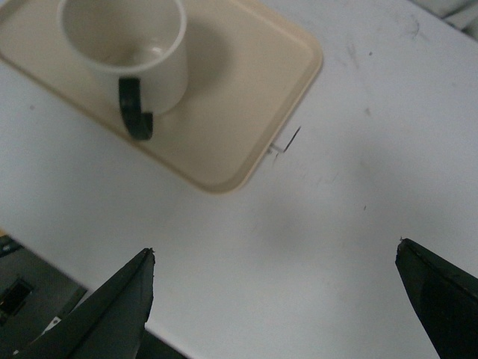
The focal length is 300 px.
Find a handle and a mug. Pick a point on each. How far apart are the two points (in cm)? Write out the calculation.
Handle: at (136, 113), depth ≈ 23.2 cm
Mug: at (127, 52), depth ≈ 31.7 cm
Gap in the image plane ≈ 9.4 cm
Depth gap = 31.7 − 23.2 = 8.5 cm
Total distance = √(gap in the image plane² + depth gap²) = √(9.4² + 8.5²) = 12.7 cm
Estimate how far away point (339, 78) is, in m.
0.345
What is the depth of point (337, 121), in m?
0.330
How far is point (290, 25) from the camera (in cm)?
34.4
